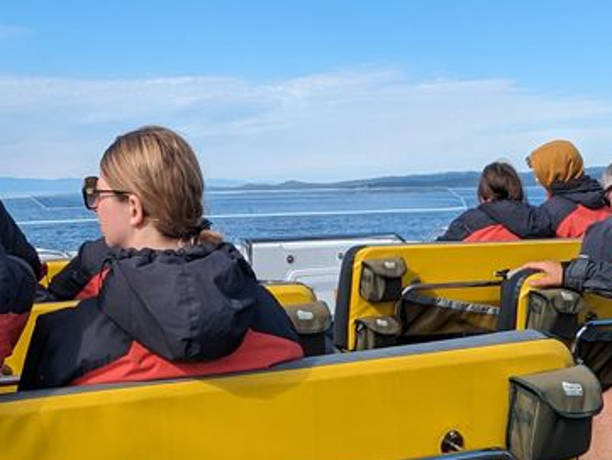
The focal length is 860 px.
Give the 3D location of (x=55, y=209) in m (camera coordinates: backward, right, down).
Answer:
(-8.21, -2.50, -0.19)

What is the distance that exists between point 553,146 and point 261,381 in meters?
3.99

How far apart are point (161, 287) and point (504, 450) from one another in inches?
32.3

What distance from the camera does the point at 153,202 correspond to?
1.98 m

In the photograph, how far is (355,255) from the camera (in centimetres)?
435

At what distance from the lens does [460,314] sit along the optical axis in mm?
4314

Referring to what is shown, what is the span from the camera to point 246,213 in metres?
5.57

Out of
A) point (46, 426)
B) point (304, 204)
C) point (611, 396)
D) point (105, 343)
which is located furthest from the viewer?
point (304, 204)

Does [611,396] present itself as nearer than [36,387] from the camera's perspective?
No

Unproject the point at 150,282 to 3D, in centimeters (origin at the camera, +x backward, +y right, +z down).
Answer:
(-172, -32, 10)

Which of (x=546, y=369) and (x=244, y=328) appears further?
(x=546, y=369)

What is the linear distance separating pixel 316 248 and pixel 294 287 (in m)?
3.26

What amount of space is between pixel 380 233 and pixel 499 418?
547cm

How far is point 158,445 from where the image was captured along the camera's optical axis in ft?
5.42

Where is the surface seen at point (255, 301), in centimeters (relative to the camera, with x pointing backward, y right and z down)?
(-178, -12, 14)

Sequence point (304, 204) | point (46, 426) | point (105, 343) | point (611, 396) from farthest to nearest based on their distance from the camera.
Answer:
point (304, 204) > point (611, 396) > point (105, 343) > point (46, 426)

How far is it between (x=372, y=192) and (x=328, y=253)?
6.86 feet

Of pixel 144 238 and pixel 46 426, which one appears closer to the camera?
pixel 46 426

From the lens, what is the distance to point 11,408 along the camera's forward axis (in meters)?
1.49

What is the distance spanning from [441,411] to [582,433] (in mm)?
310

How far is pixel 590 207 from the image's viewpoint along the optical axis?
5.46 metres

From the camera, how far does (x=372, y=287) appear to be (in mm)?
4224

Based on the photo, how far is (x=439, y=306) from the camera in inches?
168
